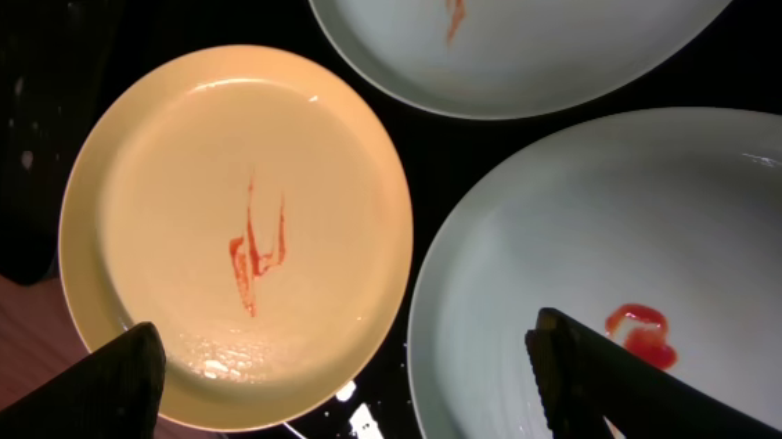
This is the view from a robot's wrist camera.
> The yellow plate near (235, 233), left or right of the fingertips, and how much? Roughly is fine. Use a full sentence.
Lining my fingers up with the yellow plate near (235, 233) takes a sideways move of 5 centimeters to the left.
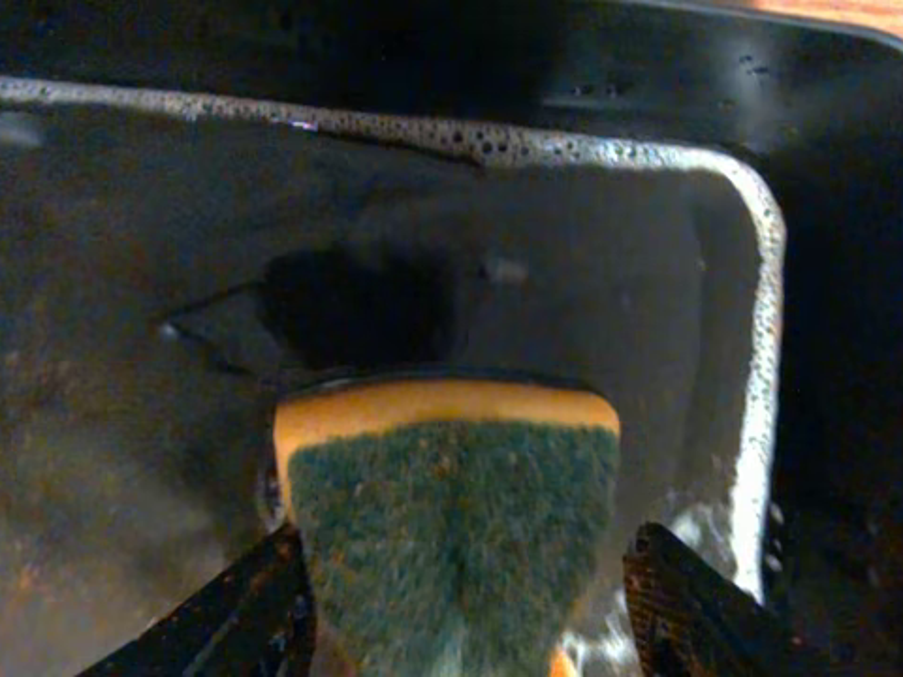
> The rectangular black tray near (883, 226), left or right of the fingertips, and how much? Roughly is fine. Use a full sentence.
Lining my fingers up with the rectangular black tray near (883, 226) takes a sideways move of 7 centimeters to the right.
